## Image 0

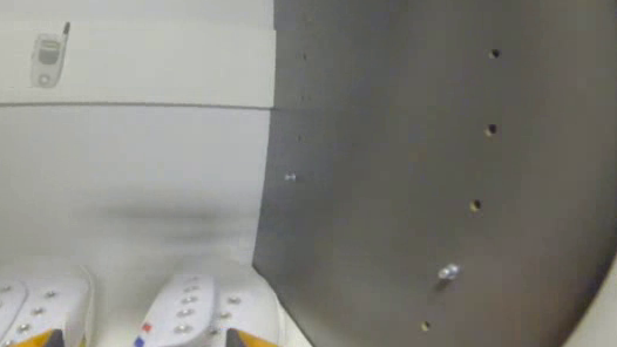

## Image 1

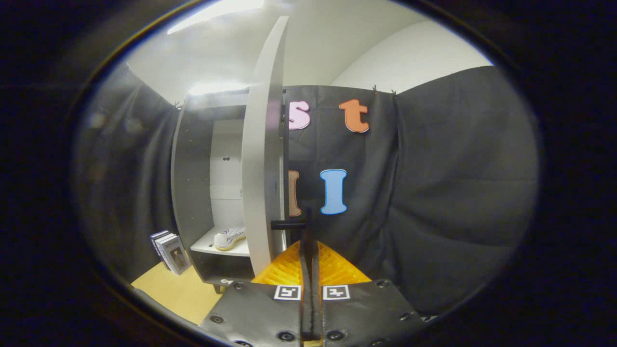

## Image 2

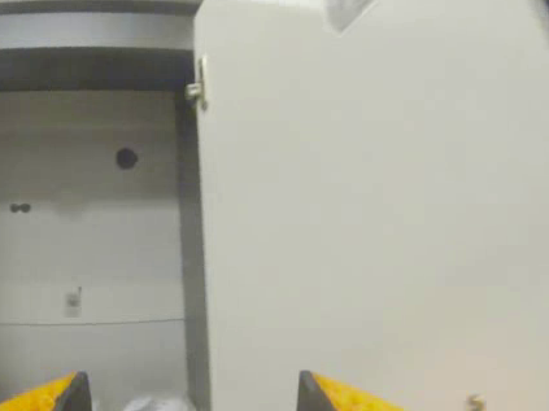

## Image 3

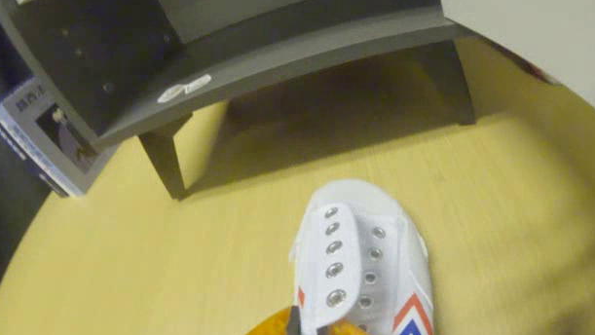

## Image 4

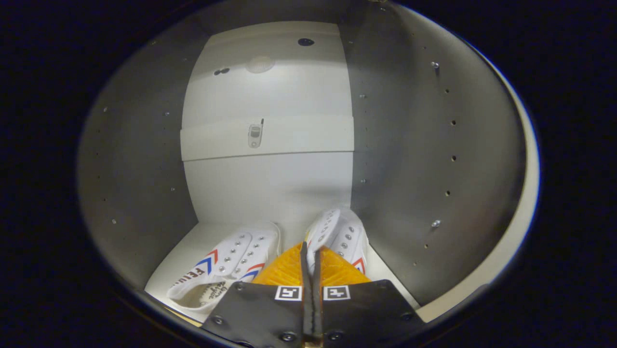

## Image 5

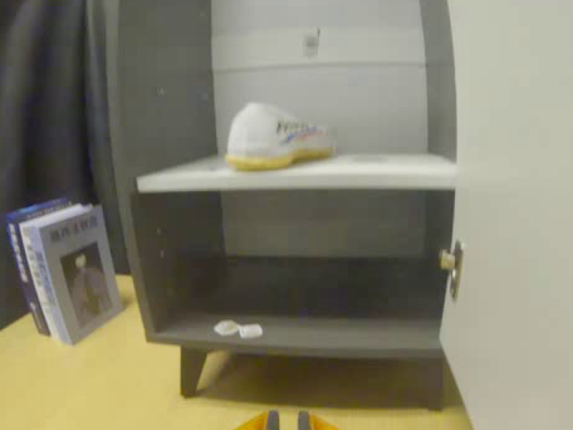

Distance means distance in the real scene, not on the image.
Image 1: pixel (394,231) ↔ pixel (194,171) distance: 108.3 centimeters.
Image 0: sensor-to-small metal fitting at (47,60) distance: 22.2 centimeters.
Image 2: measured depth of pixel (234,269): 35.5 centimeters.
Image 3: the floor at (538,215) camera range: 20.1 centimeters.
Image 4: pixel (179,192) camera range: 22.9 centimeters.
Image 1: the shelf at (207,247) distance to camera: 41.0 centimeters.
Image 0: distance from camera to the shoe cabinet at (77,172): 25.4 centimeters.
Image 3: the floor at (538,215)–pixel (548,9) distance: 18.5 centimeters.
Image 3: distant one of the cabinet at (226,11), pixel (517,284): The cabinet at (226,11).
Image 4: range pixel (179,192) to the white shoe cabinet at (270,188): 19.6 centimeters.
